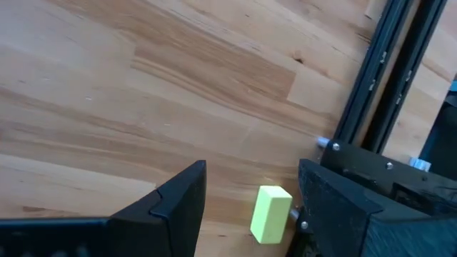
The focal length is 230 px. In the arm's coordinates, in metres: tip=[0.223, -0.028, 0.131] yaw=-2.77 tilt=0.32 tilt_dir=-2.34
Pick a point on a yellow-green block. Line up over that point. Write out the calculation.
Yellow-green block: at (273, 202)
Spot straight below the gripper: (202, 116)
Offset right in the picture ≈ 0.075 m
Offset up in the picture ≈ -0.100 m
Picture right, in the arm's axes = (cos(yaw), sin(yaw)) = (cos(-2.77), sin(-2.77)) = (-0.932, -0.363)
Picture up, in the arm's axes = (-sin(yaw), cos(yaw)) = (0.363, -0.932)
Move = offset right × picture right + offset up × picture up = 0.075 × (-0.932, -0.363) + (-0.100) × (0.363, -0.932) = (-0.106, 0.066) m
Goal = tip + move = (0.223, -0.028) + (-0.106, 0.066) = (0.117, 0.038) m
Distance to move = √((-0.106)² + 0.066²) = 0.125 m
Lined up before moving (within 0.02 m)? 0.125 ≥ 0.02, so no
